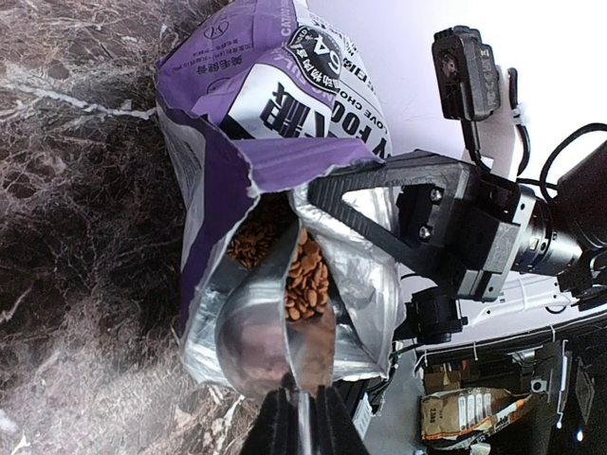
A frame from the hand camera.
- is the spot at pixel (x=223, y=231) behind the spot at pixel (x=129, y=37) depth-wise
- No.
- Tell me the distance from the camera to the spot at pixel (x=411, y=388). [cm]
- The camera sees the spot at pixel (x=411, y=388) at a depth of 65.1 centimeters.
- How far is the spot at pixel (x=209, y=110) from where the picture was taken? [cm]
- The distance from the camera to the spot at pixel (x=209, y=110) comes out to 14.4 centimeters.
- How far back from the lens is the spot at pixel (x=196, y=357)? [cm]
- Measured from the camera, the spot at pixel (x=196, y=357) is 15.0 centimeters away.
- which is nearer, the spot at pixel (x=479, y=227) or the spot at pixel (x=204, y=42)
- Of the spot at pixel (x=479, y=227) and the spot at pixel (x=204, y=42), nearest the camera position is the spot at pixel (x=479, y=227).
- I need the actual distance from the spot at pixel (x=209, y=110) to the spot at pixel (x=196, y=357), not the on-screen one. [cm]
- The distance of the spot at pixel (x=209, y=110) from the spot at pixel (x=196, y=357) is about 12.1 centimeters.
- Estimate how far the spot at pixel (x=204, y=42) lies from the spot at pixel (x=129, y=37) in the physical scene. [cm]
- From the spot at pixel (x=129, y=37) to the spot at pixel (x=204, y=42) it is 7.2 centimeters.
